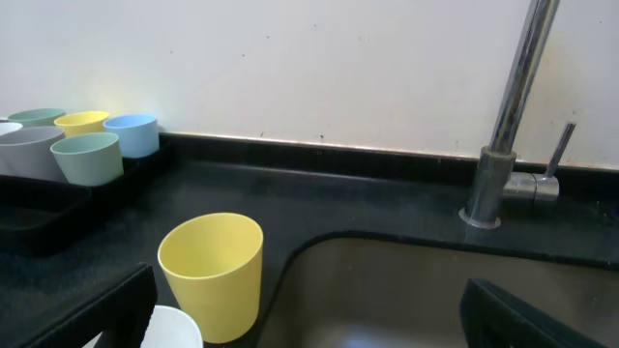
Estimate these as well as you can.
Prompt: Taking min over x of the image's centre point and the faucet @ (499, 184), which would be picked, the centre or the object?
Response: the centre

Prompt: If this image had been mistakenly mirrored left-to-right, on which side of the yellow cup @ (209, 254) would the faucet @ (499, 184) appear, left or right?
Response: left

